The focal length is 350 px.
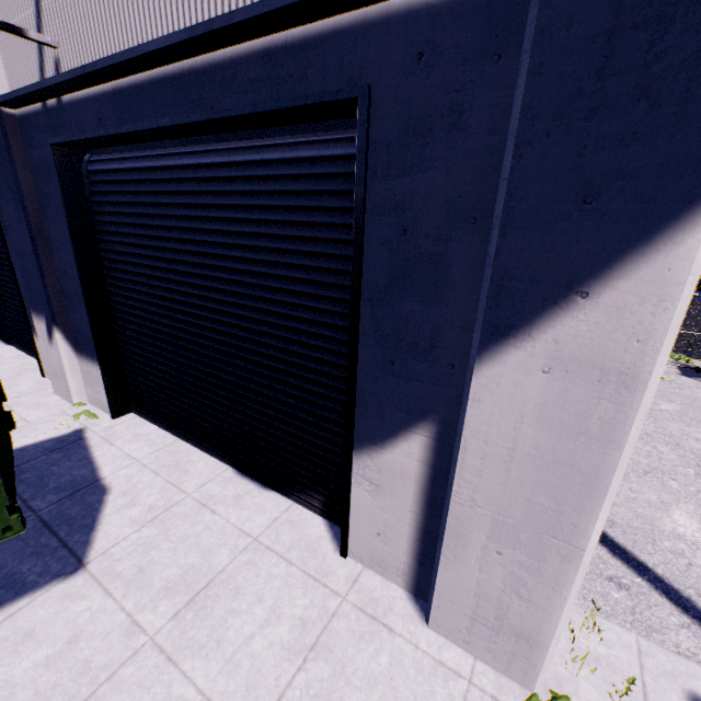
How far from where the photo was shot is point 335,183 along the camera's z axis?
3.09 metres

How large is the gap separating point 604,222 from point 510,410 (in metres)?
1.20

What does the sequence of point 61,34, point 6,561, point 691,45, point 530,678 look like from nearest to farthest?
point 691,45 → point 530,678 → point 6,561 → point 61,34

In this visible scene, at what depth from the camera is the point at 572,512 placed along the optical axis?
2.30m

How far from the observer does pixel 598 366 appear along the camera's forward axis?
6.53 feet

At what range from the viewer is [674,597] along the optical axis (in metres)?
3.83

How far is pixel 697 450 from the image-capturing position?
6438 millimetres

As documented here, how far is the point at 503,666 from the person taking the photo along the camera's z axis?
117 inches

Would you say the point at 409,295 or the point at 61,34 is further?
the point at 61,34

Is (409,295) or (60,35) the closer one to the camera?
(409,295)

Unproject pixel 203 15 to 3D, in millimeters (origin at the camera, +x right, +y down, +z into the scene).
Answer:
(-1255, -2851, 2986)

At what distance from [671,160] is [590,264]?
527 millimetres

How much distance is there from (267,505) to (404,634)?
2190 mm

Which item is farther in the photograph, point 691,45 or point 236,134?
point 236,134

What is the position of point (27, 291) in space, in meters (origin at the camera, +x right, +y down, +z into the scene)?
(-5.86, -1.07, 6.37)

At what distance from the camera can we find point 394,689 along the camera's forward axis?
2865 millimetres

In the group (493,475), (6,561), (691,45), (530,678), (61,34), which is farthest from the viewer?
(61,34)

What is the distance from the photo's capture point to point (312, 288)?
3.54 meters

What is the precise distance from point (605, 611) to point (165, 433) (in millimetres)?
6441

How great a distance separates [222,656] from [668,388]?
11.1m

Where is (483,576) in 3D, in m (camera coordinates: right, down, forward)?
(1.07, 1.81, 2.81)

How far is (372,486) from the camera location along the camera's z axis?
3471 mm

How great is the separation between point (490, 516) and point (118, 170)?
19.5ft
